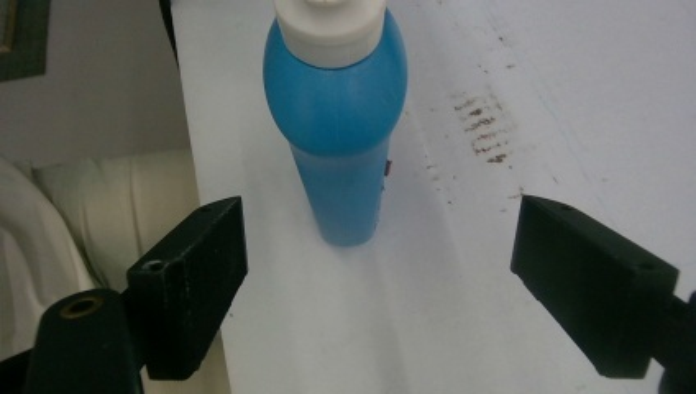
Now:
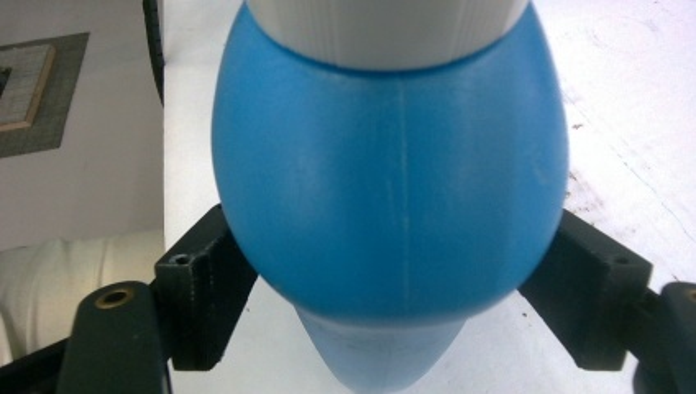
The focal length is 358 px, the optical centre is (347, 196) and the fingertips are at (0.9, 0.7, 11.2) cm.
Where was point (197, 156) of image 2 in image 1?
[212, 87]
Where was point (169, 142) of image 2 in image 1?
[185, 76]
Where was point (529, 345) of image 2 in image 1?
[451, 220]
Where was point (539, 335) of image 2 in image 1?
[458, 214]
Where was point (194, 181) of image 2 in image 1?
[210, 107]
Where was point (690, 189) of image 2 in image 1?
[580, 117]
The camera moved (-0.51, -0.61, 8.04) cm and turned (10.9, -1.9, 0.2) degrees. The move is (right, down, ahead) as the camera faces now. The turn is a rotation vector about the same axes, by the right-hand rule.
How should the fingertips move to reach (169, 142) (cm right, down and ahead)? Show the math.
Same point in image 1: (185, 76)
Lens distortion: small
Corrected for the turn = (185, 76) rotated by (-10.9, 1.9, -0.2) degrees = (205, 150)
Disparity in x = 205 - 169 = 36 px
Pixels from centre = 205 - 347 = -142 px
Depth = (focal length · move right - pixels from centre · move ahead) / disparity = (358 · (-0.51) - (-142) · 8.04) / 36 = (-182.58 - (-1141.68)) / 36 = 959.1 / 36 = 26.6 cm
Right of the camera = (x - centre x) · depth / focal length = (169 - 347) · 26.6 / 358 = -13.2 cm
Down from the camera = (y - centre y) · depth / focal length = (142 - 196) · 26.6 / 358 = -4.0 cm
From the fingertips = (right, down, depth) - fingertips = (-13.2, -4.0, 26.6) - (0.9, 0.7, 11.2) = (-14.1, -4.7, 15.4) cm
Between the fingers? no
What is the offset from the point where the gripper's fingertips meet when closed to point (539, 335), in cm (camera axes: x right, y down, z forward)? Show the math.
Same point in image 1: (458, 214)
Lens distortion: small
Corrected for the turn = (458, 214) rotated by (-10.9, 1.9, -0.2) degrees = (475, 284)
Disparity in x = 475 - 539 = -64 px
Pixels from centre = 475 - 347 = 128 px
Depth = (focal length · move right - pixels from centre · move ahead) / disparity = (358 · (-0.51) - 128 · 8.04) / (-64) = (-182.58 - 1029.12) / (-64) = -1211.7 / (-64) = 18.9 cm
Right of the camera = (x - centre x) · depth / focal length = (539 - 347) · 18.9 / 358 = 10.1 cm
Down from the camera = (y - centre y) · depth / focal length = (335 - 196) · 18.9 / 358 = 7.3 cm
From the fingertips = (right, down, depth) - fingertips = (10.1, 7.3, 18.9) - (0.9, 0.7, 11.2) = (9.2, 6.6, 7.7) cm
Between the fingers? no
